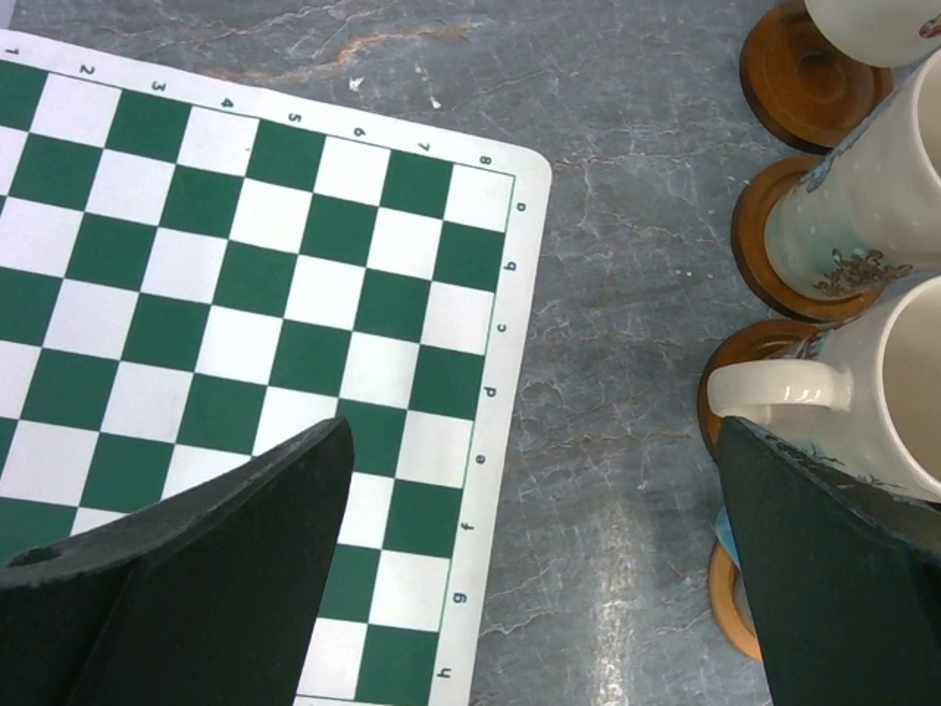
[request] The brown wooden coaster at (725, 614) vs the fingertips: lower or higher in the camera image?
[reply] Lower
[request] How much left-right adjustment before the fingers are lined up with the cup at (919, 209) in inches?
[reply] 6.5 inches to the right
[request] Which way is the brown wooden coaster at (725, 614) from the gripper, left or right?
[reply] Right
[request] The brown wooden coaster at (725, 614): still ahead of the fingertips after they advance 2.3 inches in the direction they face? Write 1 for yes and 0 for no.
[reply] 0
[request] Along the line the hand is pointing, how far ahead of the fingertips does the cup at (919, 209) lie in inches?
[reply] 5.5 inches
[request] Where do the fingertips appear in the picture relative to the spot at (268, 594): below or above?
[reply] Above
